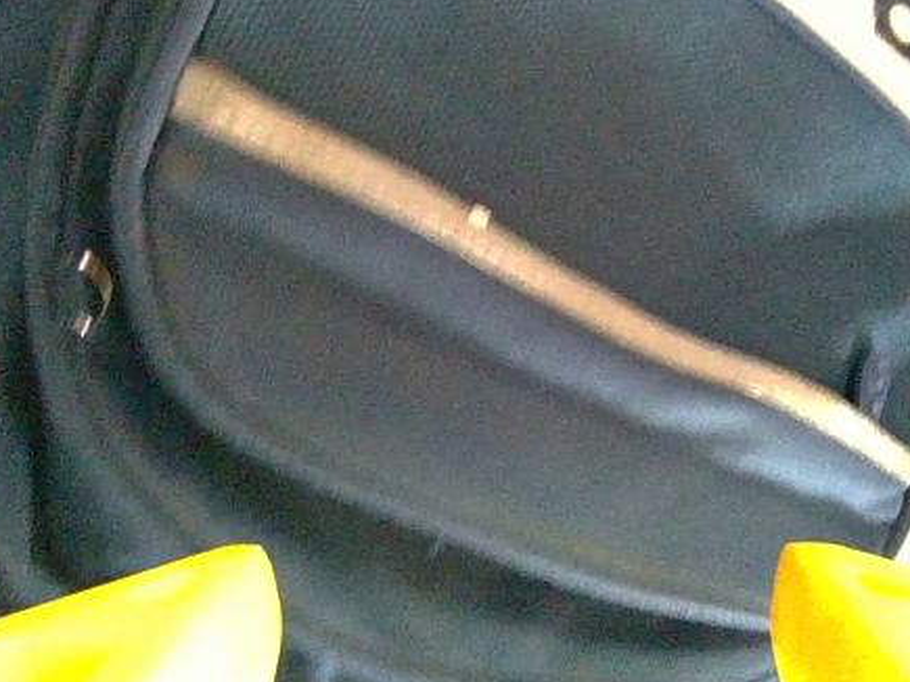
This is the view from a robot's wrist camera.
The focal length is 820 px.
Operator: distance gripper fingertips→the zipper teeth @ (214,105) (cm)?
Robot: 9.1
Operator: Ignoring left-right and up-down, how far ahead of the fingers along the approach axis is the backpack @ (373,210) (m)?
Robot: 0.070
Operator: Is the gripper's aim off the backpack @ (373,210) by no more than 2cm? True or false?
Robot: false
